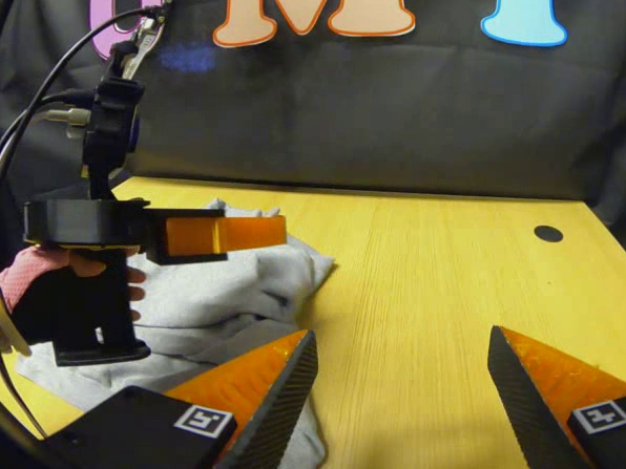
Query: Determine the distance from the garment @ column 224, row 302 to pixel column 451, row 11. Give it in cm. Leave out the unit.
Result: 64.7
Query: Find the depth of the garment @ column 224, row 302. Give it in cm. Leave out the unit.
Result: 39.8
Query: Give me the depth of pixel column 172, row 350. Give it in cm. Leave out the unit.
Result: 35.3
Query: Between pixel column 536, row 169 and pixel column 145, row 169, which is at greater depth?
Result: pixel column 145, row 169
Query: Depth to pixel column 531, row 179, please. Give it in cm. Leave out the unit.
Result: 57.9
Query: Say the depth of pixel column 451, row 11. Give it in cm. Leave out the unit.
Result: 44.4
